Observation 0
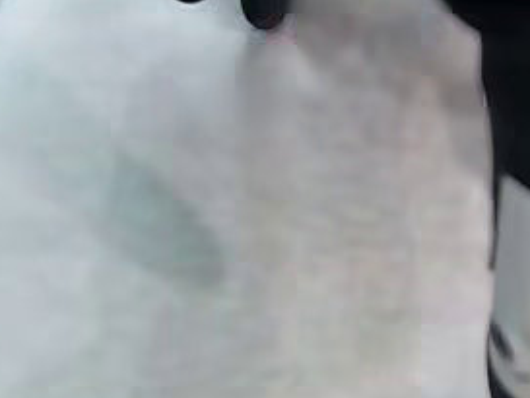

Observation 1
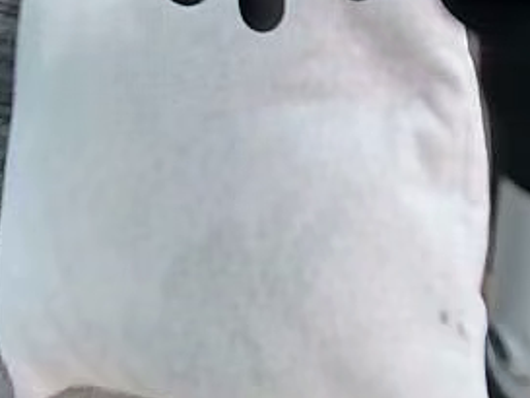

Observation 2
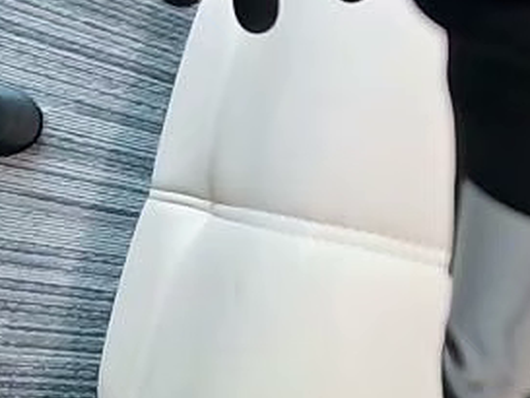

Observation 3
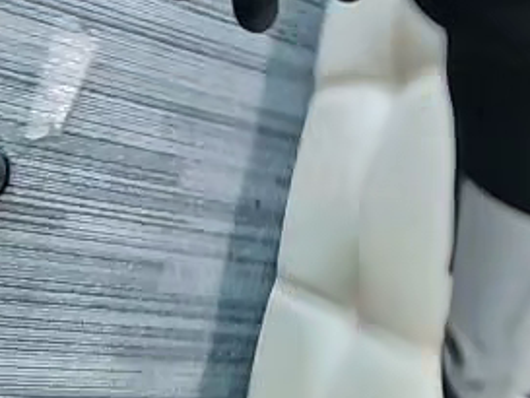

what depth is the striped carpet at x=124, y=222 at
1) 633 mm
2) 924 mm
1
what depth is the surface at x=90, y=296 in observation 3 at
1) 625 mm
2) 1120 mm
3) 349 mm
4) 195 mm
1
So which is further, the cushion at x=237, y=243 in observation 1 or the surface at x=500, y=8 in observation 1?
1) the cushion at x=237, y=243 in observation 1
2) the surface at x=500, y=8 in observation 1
1
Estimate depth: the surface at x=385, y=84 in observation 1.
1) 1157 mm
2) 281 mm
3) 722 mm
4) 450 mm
2
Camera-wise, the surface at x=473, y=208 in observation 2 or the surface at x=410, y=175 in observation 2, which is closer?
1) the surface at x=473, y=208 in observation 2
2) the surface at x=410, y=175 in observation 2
1
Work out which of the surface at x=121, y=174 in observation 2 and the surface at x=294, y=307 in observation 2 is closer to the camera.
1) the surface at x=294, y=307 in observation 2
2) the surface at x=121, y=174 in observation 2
1
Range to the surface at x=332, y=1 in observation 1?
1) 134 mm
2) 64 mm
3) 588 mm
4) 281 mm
4
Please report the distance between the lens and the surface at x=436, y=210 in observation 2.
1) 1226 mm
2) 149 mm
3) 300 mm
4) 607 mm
3
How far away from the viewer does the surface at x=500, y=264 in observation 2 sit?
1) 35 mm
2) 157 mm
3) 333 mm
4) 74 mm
4
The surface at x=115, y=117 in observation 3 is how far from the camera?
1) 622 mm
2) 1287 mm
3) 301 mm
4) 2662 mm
1
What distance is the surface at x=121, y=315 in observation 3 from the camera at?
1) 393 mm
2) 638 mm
2
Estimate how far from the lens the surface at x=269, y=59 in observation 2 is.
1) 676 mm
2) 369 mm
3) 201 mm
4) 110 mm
2
